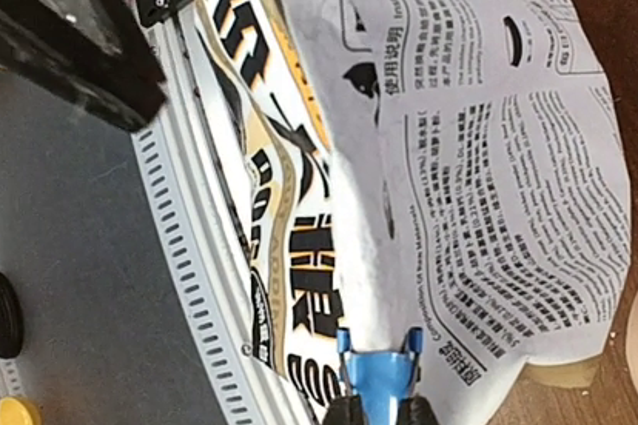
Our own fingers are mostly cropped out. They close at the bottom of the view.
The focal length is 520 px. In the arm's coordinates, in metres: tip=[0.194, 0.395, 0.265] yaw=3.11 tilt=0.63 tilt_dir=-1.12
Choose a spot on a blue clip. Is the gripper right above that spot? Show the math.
Blue clip: pixel (384, 379)
Where the gripper would land: (381, 418)
Gap right in the image ≈ 0.000 m
Gap up in the image ≈ 0.008 m
Image right, in the arm's axes = (cos(yaw), sin(yaw)) = (cos(3.11), sin(3.11)) = (-1.000, 0.032)
Image up, in the arm's axes = (-sin(yaw), cos(yaw)) = (-0.032, -1.000)
Move = gap right × image right + gap up × image up = 0.000 × (-1.000, 0.032) + 0.008 × (-0.032, -1.000) = (0.000, -0.008) m
Goal = tip + move = (0.194, 0.395) + (0.000, -0.008) = (0.194, 0.387) m
Length of the move = √(0.000² + (-0.008)²) = 0.008 m
Lined up (within 0.02 m)? 0.008 < 0.02, so yes
